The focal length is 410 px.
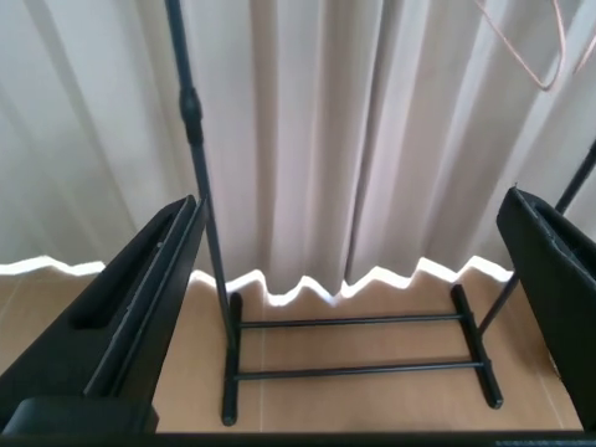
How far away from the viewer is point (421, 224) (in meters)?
1.185

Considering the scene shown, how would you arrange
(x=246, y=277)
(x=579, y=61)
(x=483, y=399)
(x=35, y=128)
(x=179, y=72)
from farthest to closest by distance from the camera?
(x=246, y=277)
(x=483, y=399)
(x=35, y=128)
(x=579, y=61)
(x=179, y=72)

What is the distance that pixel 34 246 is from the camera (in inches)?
51.98

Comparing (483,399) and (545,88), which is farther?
(483,399)

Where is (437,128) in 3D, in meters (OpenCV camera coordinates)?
(0.338, -0.230, 0.961)

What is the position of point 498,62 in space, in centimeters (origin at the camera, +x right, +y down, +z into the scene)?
(44.3, -35.6, 86.5)

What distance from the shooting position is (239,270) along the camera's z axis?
4.422 ft

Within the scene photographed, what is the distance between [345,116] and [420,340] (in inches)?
30.19

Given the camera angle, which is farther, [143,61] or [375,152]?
[375,152]

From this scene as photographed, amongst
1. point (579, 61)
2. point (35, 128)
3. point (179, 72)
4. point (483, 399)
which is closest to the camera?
point (179, 72)

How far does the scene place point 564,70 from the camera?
32.68 inches

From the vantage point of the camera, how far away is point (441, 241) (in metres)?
1.327

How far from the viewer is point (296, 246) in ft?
4.137

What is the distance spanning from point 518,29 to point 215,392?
1.183 metres

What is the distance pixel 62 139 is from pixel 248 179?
1.456ft

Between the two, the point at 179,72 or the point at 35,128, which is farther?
the point at 35,128

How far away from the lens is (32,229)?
125.5cm

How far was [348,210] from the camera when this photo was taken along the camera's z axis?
3.653ft

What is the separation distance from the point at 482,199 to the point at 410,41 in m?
0.533

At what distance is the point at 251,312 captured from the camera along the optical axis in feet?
4.415

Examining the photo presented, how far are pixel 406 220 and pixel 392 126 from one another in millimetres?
350

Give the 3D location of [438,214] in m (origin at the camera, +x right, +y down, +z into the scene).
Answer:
(0.429, -0.029, 1.210)

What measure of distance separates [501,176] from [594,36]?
1.250 ft
